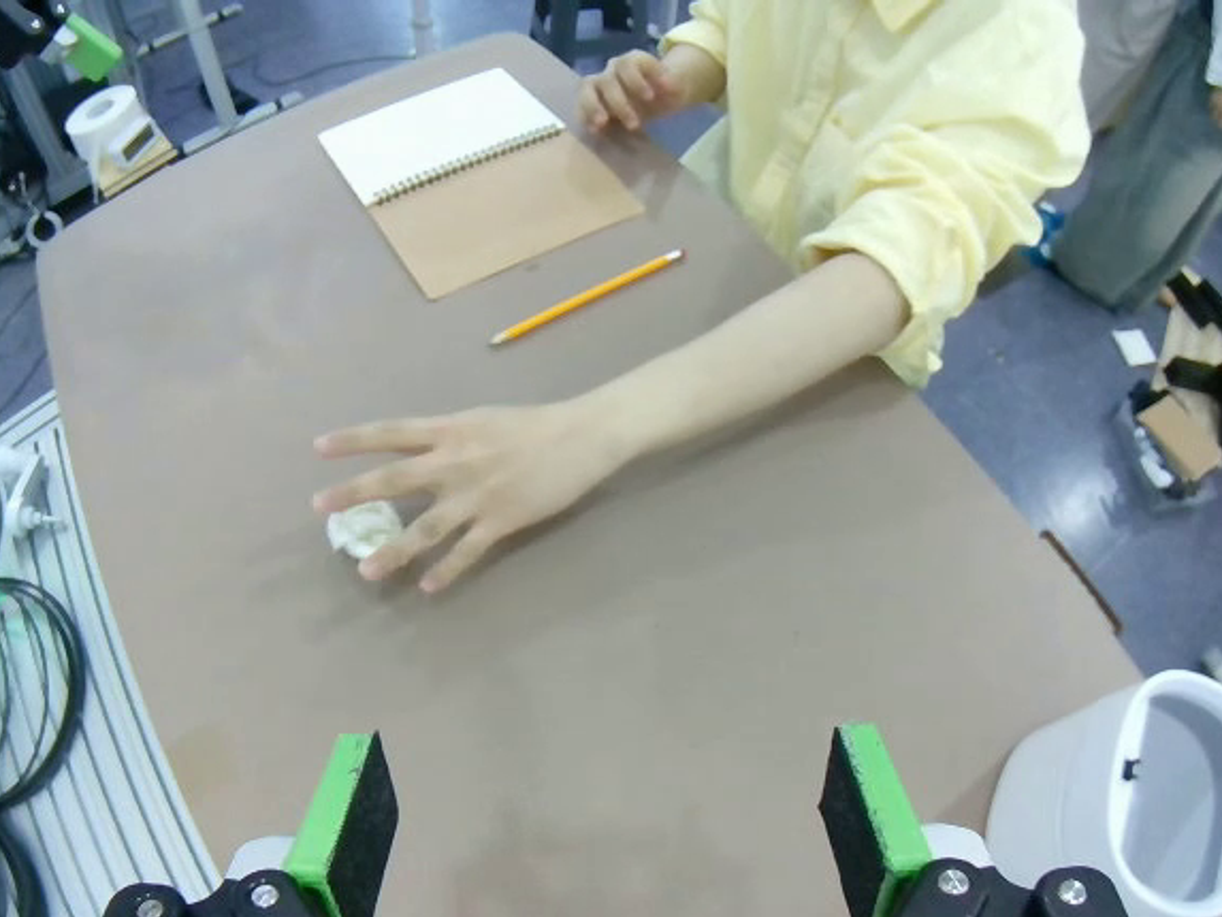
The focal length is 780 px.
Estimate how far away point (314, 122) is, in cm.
68.7
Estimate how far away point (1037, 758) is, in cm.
41.0
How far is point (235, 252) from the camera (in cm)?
60.2
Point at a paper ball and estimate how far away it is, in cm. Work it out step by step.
Location: (361, 527)
Edges: (328, 542), (402, 520)
Span in the image = sqrt((402 - 328)^2 + (542 - 520)^2) = 77 px
Real span ≈ 5.0 cm
Depth = focal length * real span / span in the image = 780 * 5.0 / 77 = 50.6 cm
